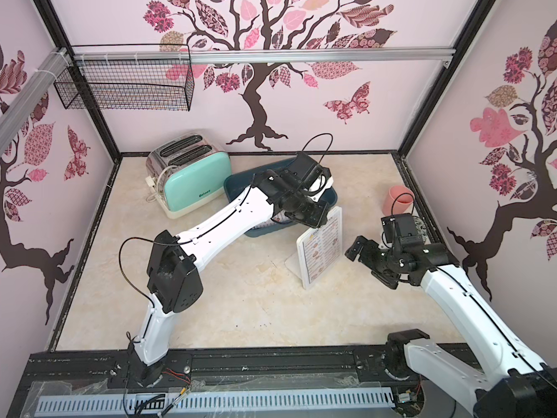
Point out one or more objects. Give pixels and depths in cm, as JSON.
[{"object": "black wire basket", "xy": [164, 84], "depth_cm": 81.5}, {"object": "white toaster power cord", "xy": [154, 196], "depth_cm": 106.4}]
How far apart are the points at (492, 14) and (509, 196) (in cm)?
50.4
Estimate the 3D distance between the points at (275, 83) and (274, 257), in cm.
58.9
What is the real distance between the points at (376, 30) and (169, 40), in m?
0.63
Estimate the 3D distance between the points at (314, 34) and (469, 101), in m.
0.48
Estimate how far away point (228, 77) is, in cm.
103.1
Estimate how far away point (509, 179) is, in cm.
78.1
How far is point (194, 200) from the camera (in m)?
1.03
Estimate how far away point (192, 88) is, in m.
0.98
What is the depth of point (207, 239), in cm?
50.5
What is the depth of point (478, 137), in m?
0.88
